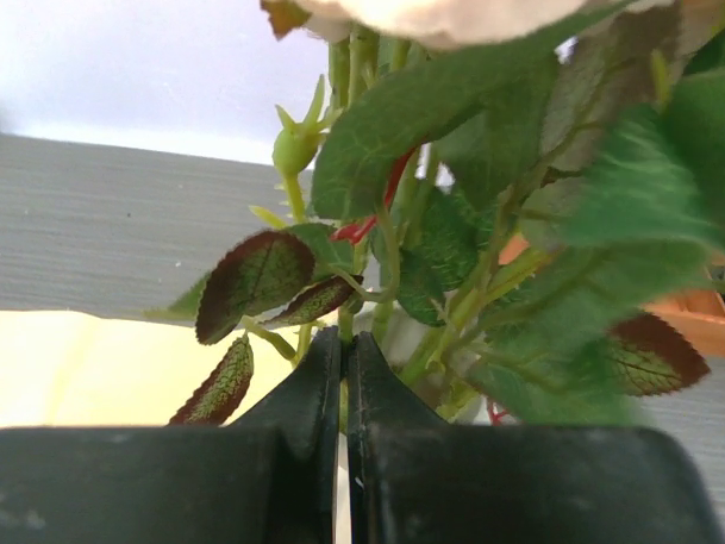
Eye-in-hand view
Question: how about the point at <110, 241>, is it farther than 20 centimeters from the camera
Answer yes or no.
Answer: yes

Question: What's the depth to the point at <367, 366>?
Answer: 11.1 centimeters

Question: In this picture, how far from the camera is the point at <114, 222>?
Answer: 58.0 centimeters

Question: i need the depth for the point at <151, 47>
Answer: 62.3 centimeters

Question: Find the real distance, not the image one, between the point at <31, 39> and the point at <367, 366>.
Answer: 72.3 centimeters

Question: How far into the scene is the point at <724, 170>, counting from the camera?
Answer: 7.4 centimeters

